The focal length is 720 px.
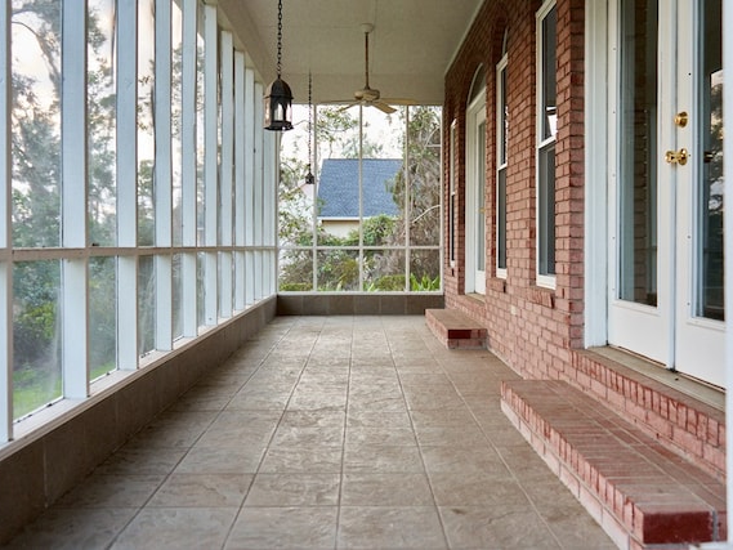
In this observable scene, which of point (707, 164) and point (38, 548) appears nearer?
point (38, 548)

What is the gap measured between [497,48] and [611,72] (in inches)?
115

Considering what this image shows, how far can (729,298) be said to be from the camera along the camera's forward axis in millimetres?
1491

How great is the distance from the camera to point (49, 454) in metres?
2.62

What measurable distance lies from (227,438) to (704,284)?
7.38 ft

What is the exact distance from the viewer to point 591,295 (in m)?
3.84

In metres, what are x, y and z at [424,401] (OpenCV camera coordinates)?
(0.35, 0.76, 4.34)

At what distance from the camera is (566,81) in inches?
159

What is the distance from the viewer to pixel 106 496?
2706 mm

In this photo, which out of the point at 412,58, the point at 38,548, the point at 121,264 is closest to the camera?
the point at 38,548

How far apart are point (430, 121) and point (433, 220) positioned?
1.46 meters

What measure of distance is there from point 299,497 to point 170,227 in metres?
2.39

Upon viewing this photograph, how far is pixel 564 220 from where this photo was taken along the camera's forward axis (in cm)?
404

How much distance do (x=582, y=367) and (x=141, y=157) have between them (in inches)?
107

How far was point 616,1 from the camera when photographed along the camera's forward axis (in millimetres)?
3704

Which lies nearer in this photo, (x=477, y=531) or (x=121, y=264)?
(x=477, y=531)

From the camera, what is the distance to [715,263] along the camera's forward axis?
2.72m

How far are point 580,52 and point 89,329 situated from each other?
2.90m

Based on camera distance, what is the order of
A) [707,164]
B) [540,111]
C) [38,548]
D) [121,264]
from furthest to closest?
[540,111], [121,264], [707,164], [38,548]

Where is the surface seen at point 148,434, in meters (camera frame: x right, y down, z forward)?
(-1.08, 0.79, 3.62)

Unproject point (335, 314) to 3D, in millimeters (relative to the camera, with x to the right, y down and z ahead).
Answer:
(-445, 576, 10442)

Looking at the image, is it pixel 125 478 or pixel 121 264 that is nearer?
pixel 125 478

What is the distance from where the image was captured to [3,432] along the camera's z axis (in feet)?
7.75
